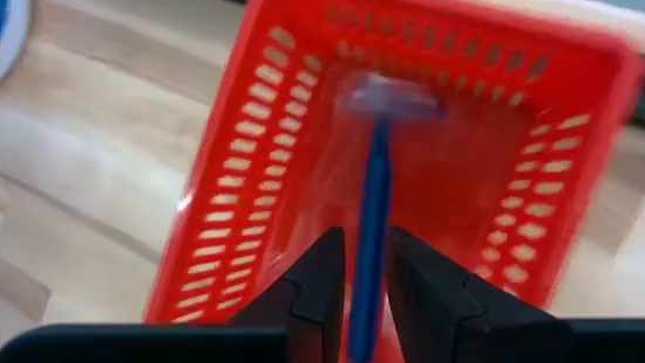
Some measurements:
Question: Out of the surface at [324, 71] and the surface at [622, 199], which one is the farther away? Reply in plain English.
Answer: Farther: the surface at [324, 71]

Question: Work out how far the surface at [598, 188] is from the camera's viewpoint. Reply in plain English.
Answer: I'd estimate 139 millimetres.

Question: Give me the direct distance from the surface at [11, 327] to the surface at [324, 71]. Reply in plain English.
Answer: About 253 millimetres.

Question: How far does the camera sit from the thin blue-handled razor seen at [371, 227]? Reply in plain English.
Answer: Depth: 154 millimetres.

